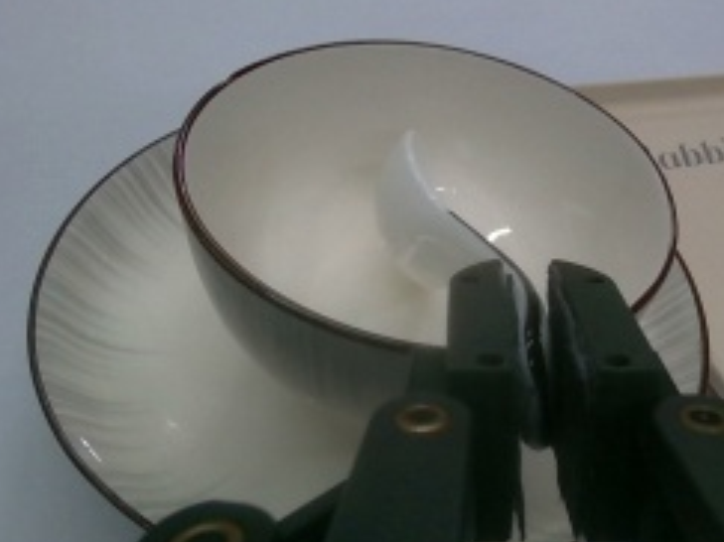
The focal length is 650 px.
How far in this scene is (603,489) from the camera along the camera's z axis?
0.08m

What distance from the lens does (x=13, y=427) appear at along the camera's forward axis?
18.8 centimetres

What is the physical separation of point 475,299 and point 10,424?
0.15m

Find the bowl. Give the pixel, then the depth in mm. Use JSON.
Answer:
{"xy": [284, 189], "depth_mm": 184}

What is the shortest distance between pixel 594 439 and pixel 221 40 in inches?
12.27

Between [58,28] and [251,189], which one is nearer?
[251,189]

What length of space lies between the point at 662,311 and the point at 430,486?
0.478ft

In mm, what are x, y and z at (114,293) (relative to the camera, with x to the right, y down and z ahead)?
(-66, 6, 190)

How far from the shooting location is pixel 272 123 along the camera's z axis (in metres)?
0.18

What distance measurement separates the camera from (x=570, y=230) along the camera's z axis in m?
0.18

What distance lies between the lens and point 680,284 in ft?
0.60

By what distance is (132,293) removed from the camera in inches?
7.65

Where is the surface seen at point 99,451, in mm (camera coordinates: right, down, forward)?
(-57, 40, 153)

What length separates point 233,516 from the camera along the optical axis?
0.06 m

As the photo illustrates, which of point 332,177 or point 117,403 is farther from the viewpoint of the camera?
point 332,177

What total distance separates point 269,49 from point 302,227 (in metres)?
0.18

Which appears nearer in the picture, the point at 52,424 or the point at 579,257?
the point at 52,424

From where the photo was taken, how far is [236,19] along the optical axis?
1.163ft

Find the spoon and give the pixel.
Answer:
(421, 209)
